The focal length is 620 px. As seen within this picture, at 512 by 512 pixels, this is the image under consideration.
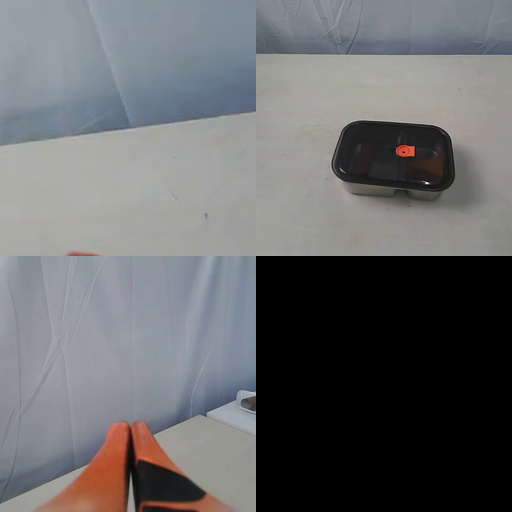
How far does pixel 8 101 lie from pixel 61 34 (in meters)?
0.15

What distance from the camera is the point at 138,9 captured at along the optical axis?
0.82 metres

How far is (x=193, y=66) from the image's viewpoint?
2.825 feet

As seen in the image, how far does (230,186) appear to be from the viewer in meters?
0.71

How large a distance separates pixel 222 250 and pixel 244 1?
0.33 m

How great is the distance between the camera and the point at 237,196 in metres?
0.69

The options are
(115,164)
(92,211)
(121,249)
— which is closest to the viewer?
(121,249)

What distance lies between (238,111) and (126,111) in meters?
0.16

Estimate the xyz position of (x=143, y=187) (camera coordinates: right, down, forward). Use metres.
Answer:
(0.018, 0.070, 0.742)

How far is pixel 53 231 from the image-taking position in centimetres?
71.2

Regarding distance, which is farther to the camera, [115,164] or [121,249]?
[115,164]

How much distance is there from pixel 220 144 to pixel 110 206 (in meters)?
0.16

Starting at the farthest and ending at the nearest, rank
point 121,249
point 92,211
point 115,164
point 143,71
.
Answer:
point 143,71, point 115,164, point 92,211, point 121,249

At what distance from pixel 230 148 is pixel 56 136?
31.9 centimetres

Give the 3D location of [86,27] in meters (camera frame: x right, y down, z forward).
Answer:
(-0.057, -0.138, 0.853)

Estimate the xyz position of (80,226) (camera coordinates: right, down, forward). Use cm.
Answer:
(-5.5, 11.3, 70.8)

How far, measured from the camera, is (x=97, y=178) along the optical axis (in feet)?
2.55

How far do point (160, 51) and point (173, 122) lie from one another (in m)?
0.11

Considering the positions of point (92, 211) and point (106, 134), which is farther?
point (106, 134)

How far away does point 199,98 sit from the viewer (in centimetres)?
89.0

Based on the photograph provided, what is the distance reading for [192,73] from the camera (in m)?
0.87

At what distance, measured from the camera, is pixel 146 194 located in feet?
2.39
